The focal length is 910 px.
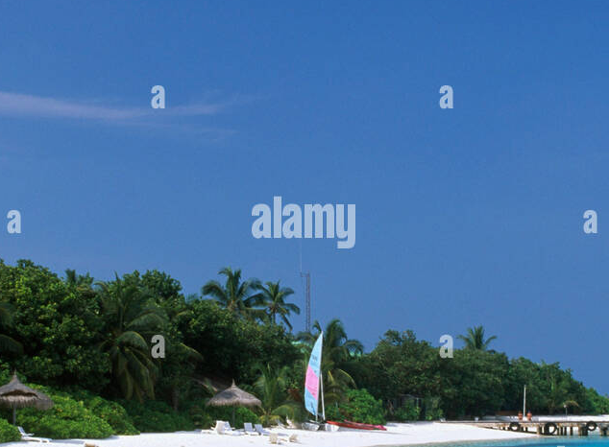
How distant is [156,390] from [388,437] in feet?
51.1

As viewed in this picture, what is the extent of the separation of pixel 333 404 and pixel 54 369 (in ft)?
84.6

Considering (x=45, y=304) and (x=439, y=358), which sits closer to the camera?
(x=45, y=304)

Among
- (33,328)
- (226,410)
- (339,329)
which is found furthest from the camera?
(339,329)

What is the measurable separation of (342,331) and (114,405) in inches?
1090

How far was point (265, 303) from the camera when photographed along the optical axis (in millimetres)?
78248

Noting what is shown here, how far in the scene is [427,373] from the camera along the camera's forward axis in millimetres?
75978

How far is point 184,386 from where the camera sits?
2096 inches

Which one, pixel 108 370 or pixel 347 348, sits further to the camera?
pixel 347 348

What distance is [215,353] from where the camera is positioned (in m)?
56.4

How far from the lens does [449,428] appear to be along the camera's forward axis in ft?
228

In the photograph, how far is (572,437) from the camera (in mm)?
69413

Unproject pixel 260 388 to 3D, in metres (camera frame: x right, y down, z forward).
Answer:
(-2.74, 10.43, 56.55)

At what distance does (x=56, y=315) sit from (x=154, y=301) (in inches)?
366

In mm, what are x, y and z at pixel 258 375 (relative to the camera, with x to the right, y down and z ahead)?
(-2956, 9894, 58425)

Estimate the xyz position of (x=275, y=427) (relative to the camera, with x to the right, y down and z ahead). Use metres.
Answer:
(-1.82, 12.68, 55.75)

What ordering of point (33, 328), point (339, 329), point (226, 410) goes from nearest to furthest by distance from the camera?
point (33, 328), point (226, 410), point (339, 329)

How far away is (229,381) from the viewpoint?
5840 centimetres

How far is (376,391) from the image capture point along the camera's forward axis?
74.5 m

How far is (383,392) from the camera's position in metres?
74.8

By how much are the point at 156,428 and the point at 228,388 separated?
28.5 feet

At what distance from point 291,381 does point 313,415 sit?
12.6 feet

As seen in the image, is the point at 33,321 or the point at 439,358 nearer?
the point at 33,321
